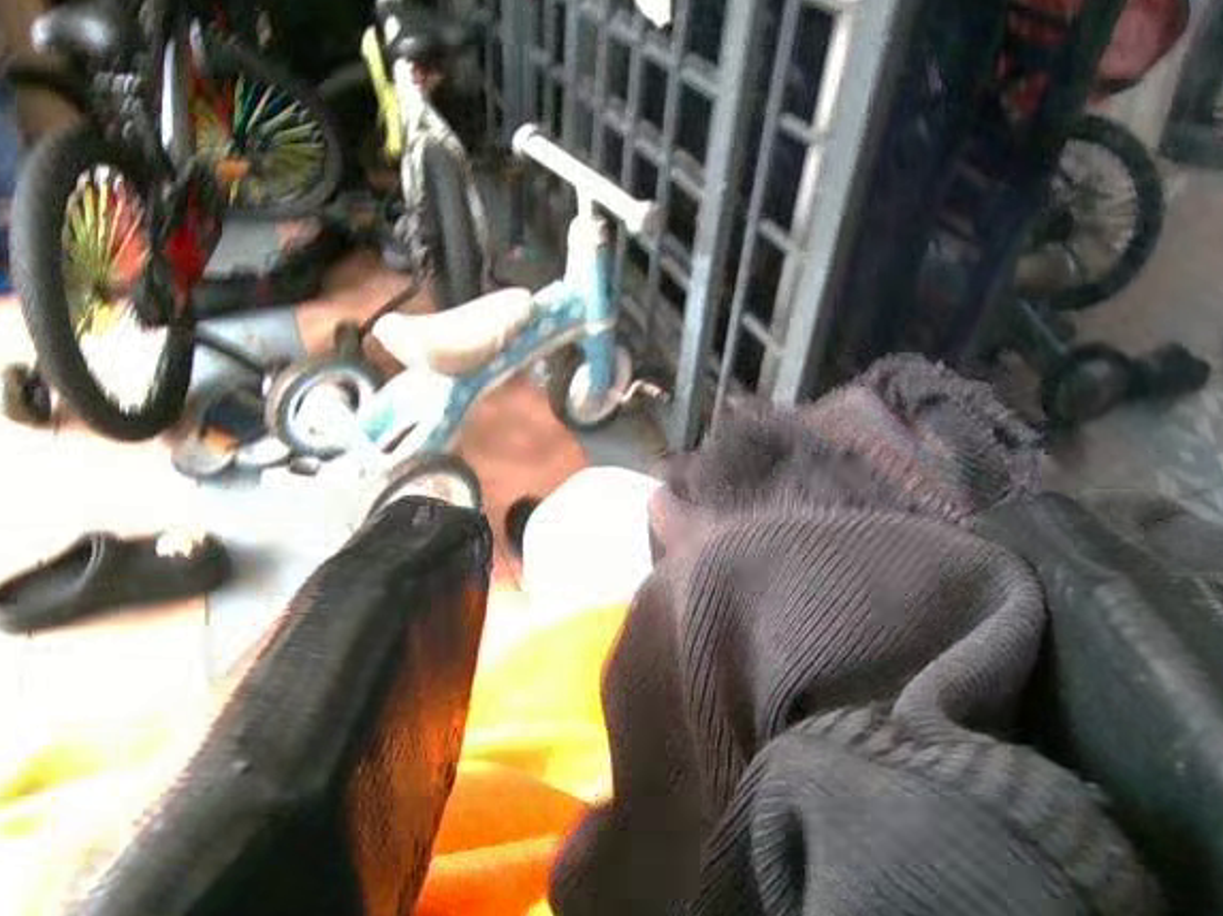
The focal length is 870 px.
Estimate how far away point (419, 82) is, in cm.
145.1
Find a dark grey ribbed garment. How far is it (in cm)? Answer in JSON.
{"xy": [829, 825], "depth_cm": 6.6}
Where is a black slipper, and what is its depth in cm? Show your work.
Location: (103, 573)
Opposite edges: (99, 534), (115, 607)
Size in the image = sqrt((115 - 99)**2 + (607 - 534)**2) = 75 px
True size ~ 9.1 cm
Depth = focal length * true size / size in the image = 870 * 9.1 / 75 = 105.6 cm
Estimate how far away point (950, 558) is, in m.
0.091
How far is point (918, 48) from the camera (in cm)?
89.4
